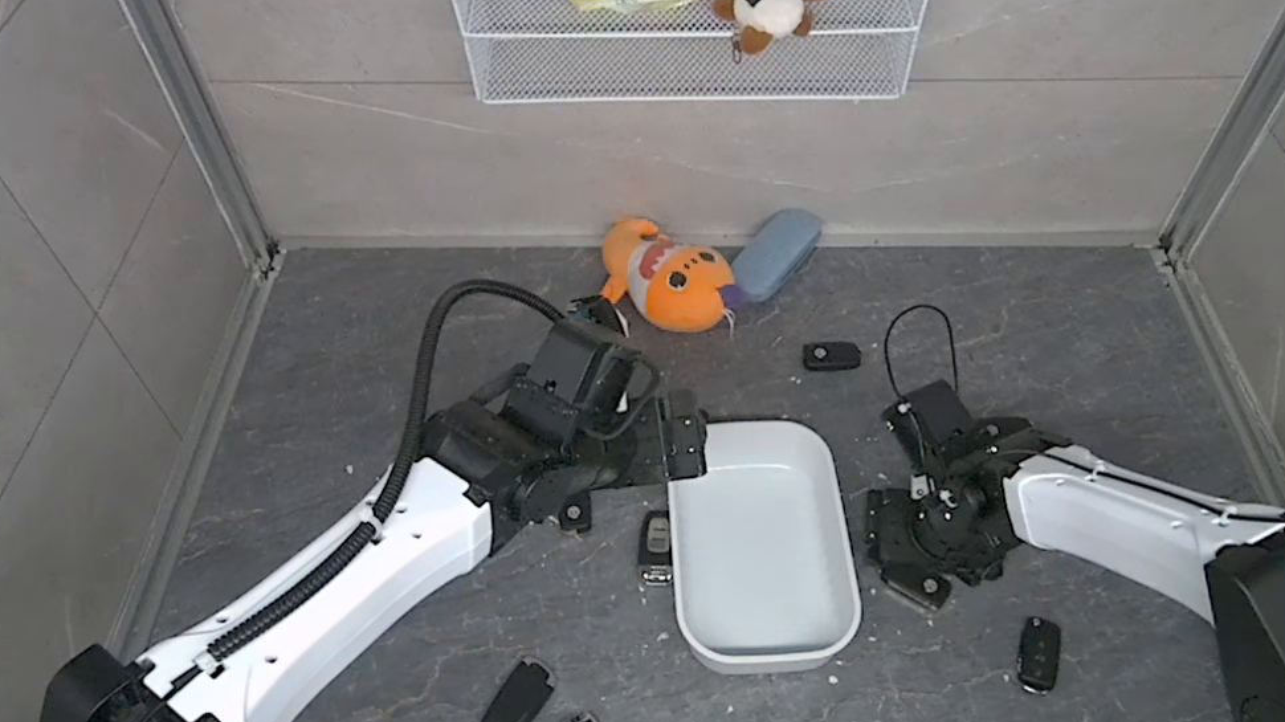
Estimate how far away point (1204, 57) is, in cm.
106.0
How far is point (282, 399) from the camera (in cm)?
108.9
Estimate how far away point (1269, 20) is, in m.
1.03
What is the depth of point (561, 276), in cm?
119.9
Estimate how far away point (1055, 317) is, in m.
1.16
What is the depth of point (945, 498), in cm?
71.5
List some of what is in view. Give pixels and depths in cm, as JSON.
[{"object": "large black key front", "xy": [521, 697], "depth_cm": 86.6}]
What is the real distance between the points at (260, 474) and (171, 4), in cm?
50.2
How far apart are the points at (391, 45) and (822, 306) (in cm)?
57.3
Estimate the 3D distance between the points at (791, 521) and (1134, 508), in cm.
43.6
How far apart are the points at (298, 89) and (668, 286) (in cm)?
47.7
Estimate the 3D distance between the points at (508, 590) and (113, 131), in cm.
60.3
